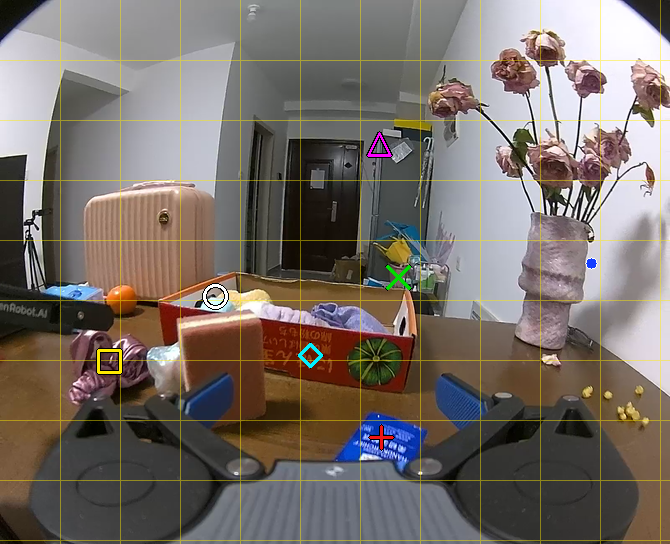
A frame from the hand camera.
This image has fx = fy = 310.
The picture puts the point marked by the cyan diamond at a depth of 0.343 m.
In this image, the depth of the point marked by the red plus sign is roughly 0.225 m.
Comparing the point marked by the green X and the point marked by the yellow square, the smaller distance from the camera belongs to the point marked by the yellow square.
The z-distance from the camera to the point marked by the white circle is 0.510 m.
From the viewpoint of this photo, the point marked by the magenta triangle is 2.774 m away.
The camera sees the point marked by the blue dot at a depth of 0.568 m.
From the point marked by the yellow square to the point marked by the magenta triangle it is 3.058 m.
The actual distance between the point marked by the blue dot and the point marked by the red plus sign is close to 0.710 m.
